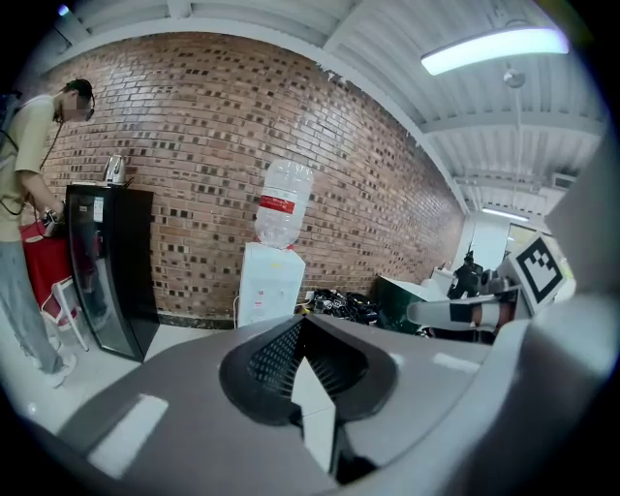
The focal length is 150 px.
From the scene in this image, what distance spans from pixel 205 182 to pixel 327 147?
919 mm

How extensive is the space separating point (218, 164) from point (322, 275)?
119.3 cm

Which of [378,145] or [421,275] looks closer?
[378,145]

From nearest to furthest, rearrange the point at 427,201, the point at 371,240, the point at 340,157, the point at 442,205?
the point at 340,157 → the point at 371,240 → the point at 427,201 → the point at 442,205

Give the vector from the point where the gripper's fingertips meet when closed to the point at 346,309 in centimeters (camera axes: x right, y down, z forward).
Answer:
(30.4, 46.6, 103.4)

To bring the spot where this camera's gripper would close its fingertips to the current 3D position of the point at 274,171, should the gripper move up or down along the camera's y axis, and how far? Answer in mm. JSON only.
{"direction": "up", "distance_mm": 409}

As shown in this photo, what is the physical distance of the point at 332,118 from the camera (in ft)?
3.149

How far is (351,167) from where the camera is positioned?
114.5 cm

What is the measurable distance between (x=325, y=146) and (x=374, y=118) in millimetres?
725

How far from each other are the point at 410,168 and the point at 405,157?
0.158 m

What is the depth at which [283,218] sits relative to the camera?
2.183 feet

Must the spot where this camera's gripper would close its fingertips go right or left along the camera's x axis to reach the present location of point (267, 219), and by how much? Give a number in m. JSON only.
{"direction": "left", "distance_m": 0.201}

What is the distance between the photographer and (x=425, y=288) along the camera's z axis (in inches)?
86.10

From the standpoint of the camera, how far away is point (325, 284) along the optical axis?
1.382 metres

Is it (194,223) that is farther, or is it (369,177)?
(369,177)

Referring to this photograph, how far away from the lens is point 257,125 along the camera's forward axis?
78.5 centimetres

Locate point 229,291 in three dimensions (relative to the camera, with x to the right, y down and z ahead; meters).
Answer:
(-0.611, 0.337, 1.018)

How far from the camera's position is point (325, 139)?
0.991 metres

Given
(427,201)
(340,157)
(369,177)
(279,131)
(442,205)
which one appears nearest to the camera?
(279,131)

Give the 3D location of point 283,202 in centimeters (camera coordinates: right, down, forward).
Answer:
(-11.5, -20.1, 63.9)

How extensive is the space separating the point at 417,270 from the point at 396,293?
4.056ft

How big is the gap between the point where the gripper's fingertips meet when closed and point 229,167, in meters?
1.034

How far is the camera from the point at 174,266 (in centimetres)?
80.8

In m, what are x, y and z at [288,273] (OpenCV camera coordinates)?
(-0.101, 0.130, 0.704)

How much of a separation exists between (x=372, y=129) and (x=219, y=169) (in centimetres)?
139.2

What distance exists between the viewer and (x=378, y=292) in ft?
5.234

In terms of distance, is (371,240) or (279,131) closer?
(279,131)
